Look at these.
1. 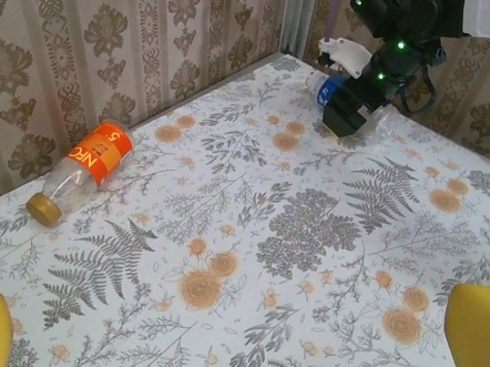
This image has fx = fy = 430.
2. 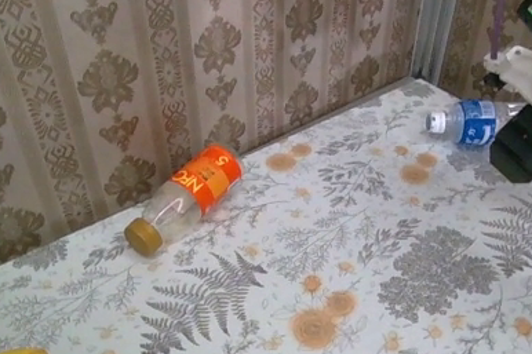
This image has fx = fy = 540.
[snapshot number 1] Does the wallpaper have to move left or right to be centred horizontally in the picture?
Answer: Right
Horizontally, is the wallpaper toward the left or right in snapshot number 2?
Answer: Left
